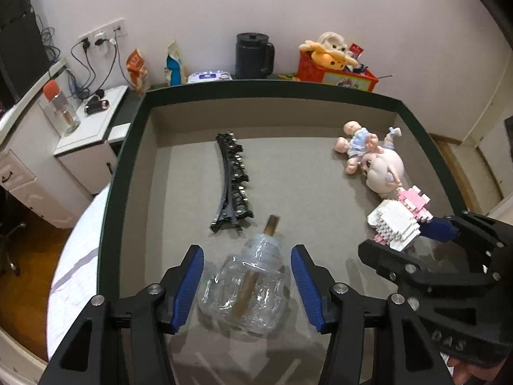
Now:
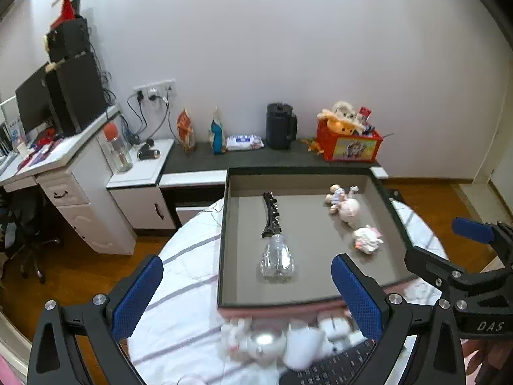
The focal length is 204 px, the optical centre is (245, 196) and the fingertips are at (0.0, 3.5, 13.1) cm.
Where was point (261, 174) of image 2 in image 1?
[210, 99]
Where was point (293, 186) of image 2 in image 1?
[272, 123]
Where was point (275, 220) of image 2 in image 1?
[240, 192]
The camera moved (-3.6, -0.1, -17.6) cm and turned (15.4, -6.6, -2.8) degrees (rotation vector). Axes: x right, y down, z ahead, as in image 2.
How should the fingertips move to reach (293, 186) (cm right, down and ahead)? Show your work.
Match in image 1: (272, 123)
Lens distortion: small
Corrected for the turn = (272, 123) rotated by (-15.4, 6.6, 2.8) degrees = (296, 182)
Disparity in y = 182 − 186 = -4 px, too small to triangulate
Depth by eye ≈ 37.3 cm
Right of the camera ≈ 9.0 cm
Down from the camera ≈ -1.9 cm
Offset = (right, down, depth) − fingertips = (9.0, -1.9, 37.3) − (0.0, 3.5, 13.1) = (9.0, -5.4, 24.2) cm
Between the fingers? no
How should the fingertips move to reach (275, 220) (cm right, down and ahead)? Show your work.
Match in image 1: (240, 192)
Lens distortion: small
Corrected for the turn = (240, 192) rotated by (-15.4, 6.6, 2.8) degrees = (263, 248)
Disparity in y = 248 − 220 = 28 px
Pixels from centre = 248 − 196 = 52 px
Depth = (focal length × move down − pixels from centre × move ahead) ÷ disparity = (204 × (-0.1) − 52 × (-17.6)) ÷ 28 = (-20.4 − (-915.2)) ÷ 28 = 894.8 ÷ 28 = 32.0 cm
Right of the camera ≈ 4.9 cm
Down from the camera ≈ 3.7 cm
Offset = (right, down, depth) − fingertips = (4.9, 3.7, 32.0) − (0.0, 3.5, 13.1) = (4.9, 0.2, 18.9) cm
Between the fingers? no
